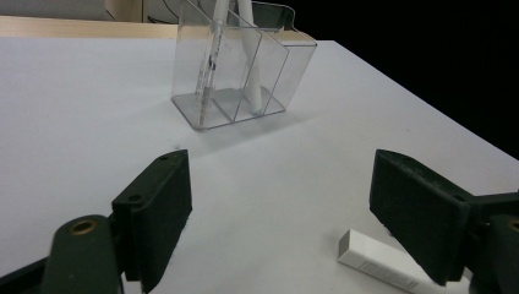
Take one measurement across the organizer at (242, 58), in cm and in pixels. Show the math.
True span ≈ 13.3 cm
Opposite edges: (174, 61), (303, 72)
Span in pixels = √((303 − 174)² + (72 − 61)²) = 129 px
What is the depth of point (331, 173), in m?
0.268
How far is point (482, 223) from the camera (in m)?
0.064
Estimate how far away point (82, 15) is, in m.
1.714
